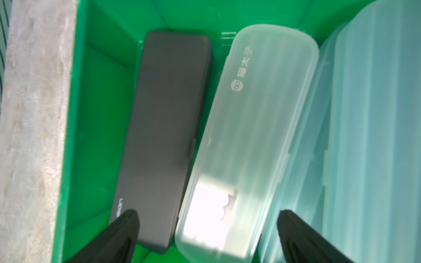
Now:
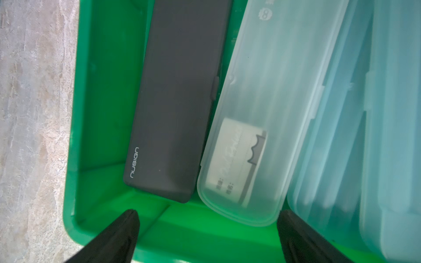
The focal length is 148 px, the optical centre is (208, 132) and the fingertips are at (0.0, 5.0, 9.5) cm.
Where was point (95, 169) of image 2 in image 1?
[80, 224]
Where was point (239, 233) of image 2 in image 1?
out of view
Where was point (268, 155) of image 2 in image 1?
[239, 213]
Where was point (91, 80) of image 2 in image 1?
[78, 145]
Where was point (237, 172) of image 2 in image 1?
[211, 228]
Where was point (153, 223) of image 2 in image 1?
out of view
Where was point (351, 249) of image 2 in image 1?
out of view
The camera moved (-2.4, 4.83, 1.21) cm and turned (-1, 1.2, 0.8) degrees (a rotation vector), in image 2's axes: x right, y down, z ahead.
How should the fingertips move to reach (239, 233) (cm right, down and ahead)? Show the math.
In image 1: out of view, so can't triangulate
Estimated depth ≈ 11.6 cm
Right of the camera ≈ 2.5 cm
Down from the camera ≈ 7.5 cm
Offset = (right, down, depth) - fingertips = (2.5, 7.5, 11.6) - (0.0, 5.0, 9.5) = (2.5, 2.5, 2.1) cm
Between the fingers? no
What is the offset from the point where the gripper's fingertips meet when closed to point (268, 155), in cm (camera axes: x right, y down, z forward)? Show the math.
In image 1: (239, 213)
Lens distortion: small
With the camera's turn undone = (239, 213) rotated by (1, -1.2, -0.8) degrees = (237, 209)
Shift in y = 209 - 155 = 54 px
Pixels from centre = 209 - 132 = 77 px
Depth = (focal length * move down - pixels from centre * move ahead) / shift = (148 * 4.83 - 77 * 1.21) / 54 = (714.84 - 93.17) / 54 = 621.67 / 54 = 11.5 cm
Right of the camera = (x - centre x) * depth / focal length = (268 - 208) * 11.5 / 148 = 4.7 cm
Down from the camera = (y - centre y) * depth / focal length = (155 - 132) * 11.5 / 148 = 1.8 cm
Offset = (right, down, depth) - fingertips = (4.7, 1.8, 11.5) - (0.0, 5.0, 9.5) = (4.7, -3.2, 2.0) cm
Between the fingers? no
